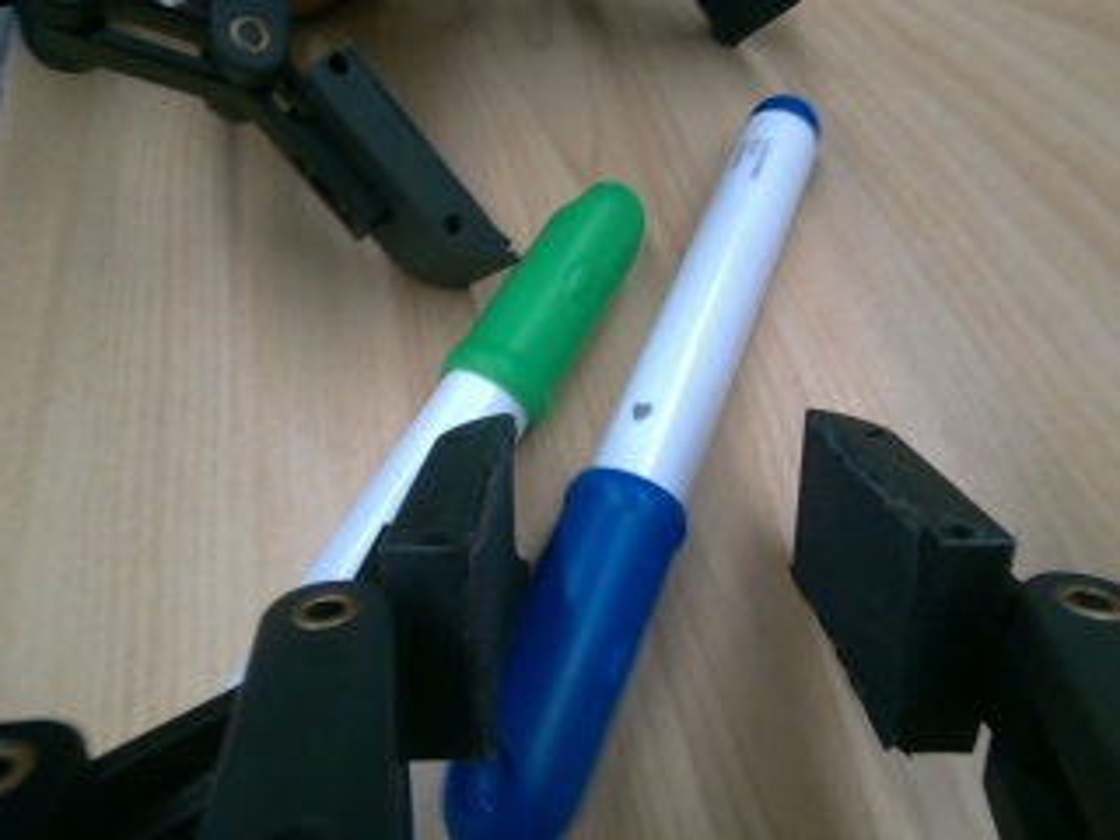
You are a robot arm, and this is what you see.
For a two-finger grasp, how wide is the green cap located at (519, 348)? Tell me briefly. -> Maybe 0.6 in.
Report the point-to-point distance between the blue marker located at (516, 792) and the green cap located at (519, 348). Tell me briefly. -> Looks like 2.3 in.
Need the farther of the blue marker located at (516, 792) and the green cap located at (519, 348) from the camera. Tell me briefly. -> Farther: the green cap
